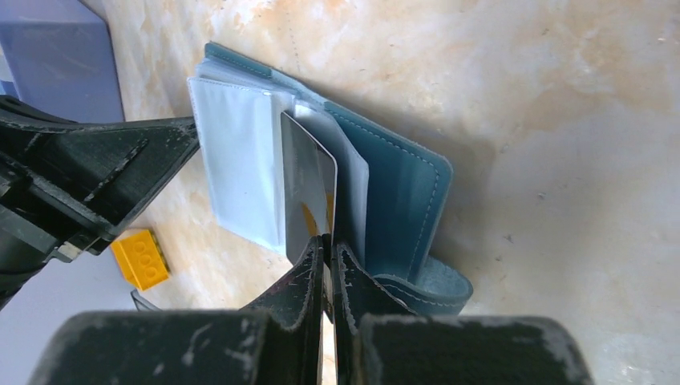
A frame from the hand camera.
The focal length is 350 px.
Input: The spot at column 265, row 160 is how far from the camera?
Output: 17.6 centimeters.
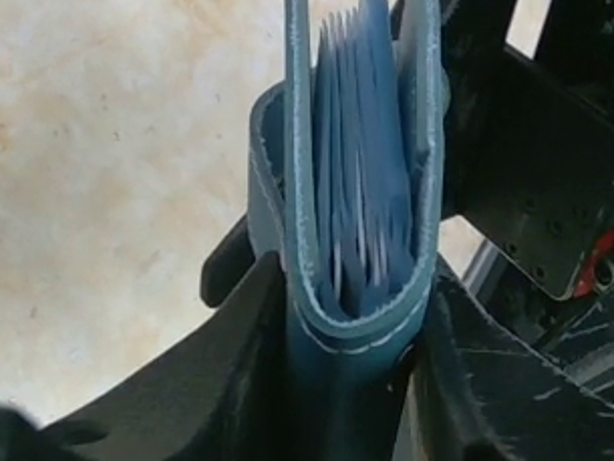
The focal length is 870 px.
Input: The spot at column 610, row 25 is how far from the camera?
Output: 19.7 centimeters.
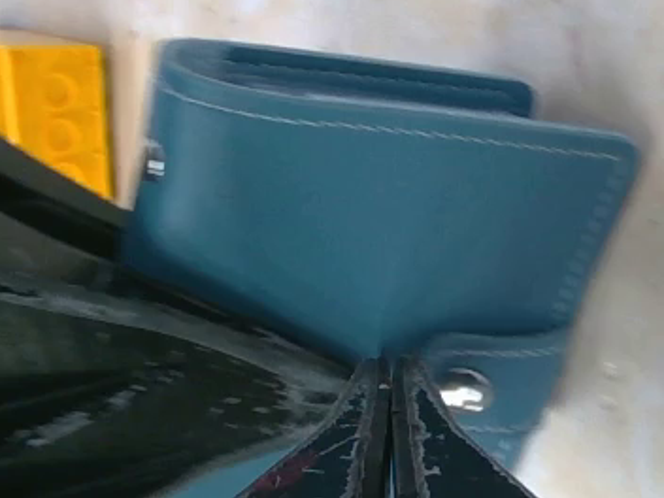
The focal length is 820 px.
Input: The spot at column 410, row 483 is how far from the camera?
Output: 8.8 centimeters.
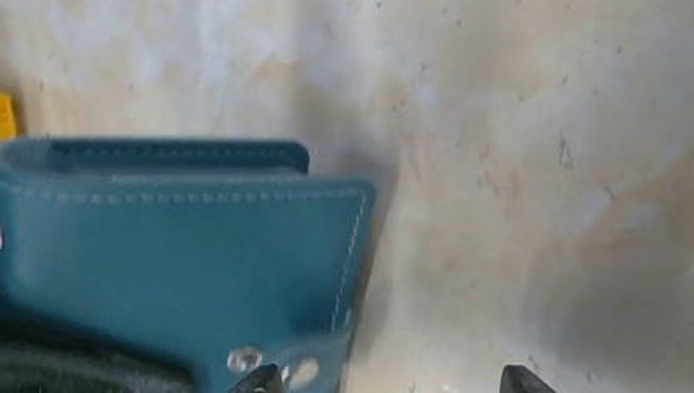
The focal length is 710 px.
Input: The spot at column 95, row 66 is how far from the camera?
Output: 26.2 centimeters.
